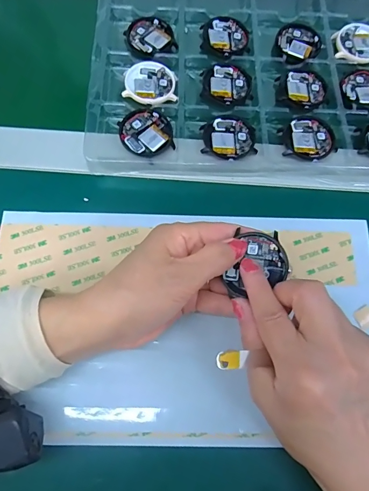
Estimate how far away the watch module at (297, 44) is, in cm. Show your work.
Opposite edges: (274, 44), (321, 44)
True span ≈ 4.7 cm
Span in pixels = 321 - 274 = 47 px
Focal length ≈ 370 px
Distance from the camera = focal length × true span / span in pixels = 370 × 4.7 / 47 = 37.0 cm
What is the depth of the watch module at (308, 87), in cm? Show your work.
Opposite edges: (285, 89), (326, 89)
True span ≈ 3.8 cm
Span in pixels = 326 - 285 = 41 px
Distance from the camera = focal length × true span / span in pixels = 370 × 3.8 / 41 = 34.3 cm
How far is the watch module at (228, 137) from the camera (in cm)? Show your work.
Opposite edges: (202, 137), (255, 137)
True span ≈ 4.6 cm
Span in pixels = 255 - 202 = 53 px
Distance from the camera = focal length × true span / span in pixels = 370 × 4.6 / 53 = 32.1 cm
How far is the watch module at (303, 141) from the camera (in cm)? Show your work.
Opposite edges: (277, 134), (334, 134)
True span ≈ 5.0 cm
Span in pixels = 334 - 277 = 57 px
Distance from the camera = focal length × true span / span in pixels = 370 × 5.0 / 57 = 32.5 cm
